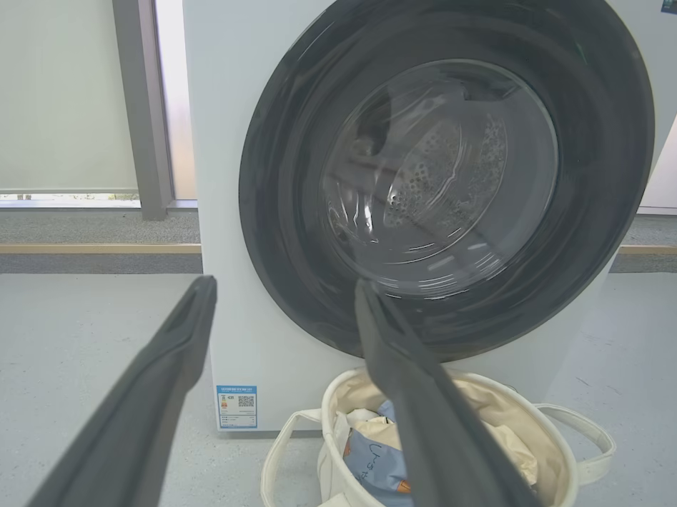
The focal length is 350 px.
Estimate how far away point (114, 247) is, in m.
1.226
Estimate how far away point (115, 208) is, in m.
1.226
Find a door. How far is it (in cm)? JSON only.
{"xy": [446, 178], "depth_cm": 45.9}
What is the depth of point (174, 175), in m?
1.264
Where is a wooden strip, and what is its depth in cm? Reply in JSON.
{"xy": [17, 248], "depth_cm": 119.8}
